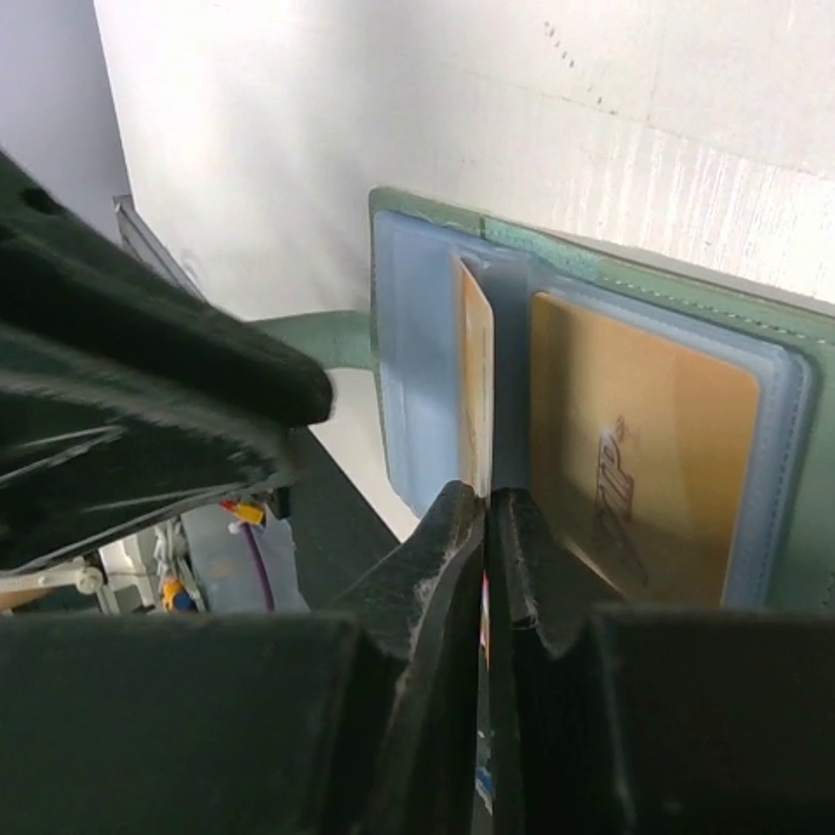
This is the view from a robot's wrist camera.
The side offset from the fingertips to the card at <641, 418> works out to 3 centimetres right.
